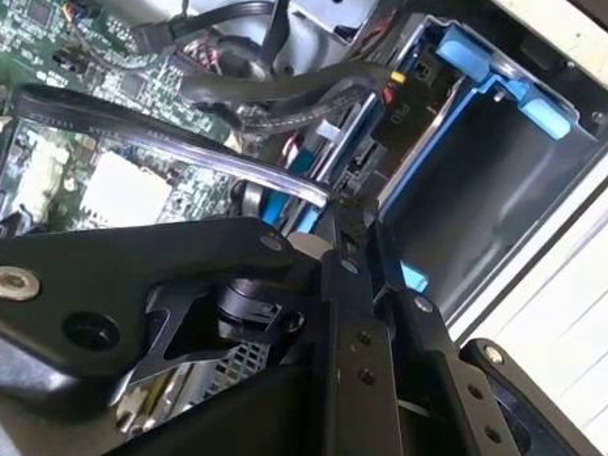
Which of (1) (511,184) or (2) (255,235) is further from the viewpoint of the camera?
(1) (511,184)

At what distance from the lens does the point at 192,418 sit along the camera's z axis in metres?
0.070

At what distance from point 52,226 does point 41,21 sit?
0.125 meters

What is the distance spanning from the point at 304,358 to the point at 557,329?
1.102 ft

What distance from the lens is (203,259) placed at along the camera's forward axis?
0.095 meters

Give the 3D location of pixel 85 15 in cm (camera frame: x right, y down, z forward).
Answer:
(-11.5, -11.2, 28.6)

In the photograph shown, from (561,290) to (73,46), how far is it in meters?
0.348

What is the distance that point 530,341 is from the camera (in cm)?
37.3

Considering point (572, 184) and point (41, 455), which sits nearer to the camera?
point (41, 455)

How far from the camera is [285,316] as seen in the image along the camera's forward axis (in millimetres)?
109

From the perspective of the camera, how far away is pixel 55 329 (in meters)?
0.068

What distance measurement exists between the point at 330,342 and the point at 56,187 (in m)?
0.301

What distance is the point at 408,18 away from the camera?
0.194 meters

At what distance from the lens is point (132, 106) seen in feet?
1.024

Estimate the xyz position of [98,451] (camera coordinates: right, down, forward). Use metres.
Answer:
(-0.026, 0.028, 0.066)

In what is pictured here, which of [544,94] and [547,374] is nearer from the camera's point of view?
[544,94]

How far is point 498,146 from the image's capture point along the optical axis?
0.779 feet
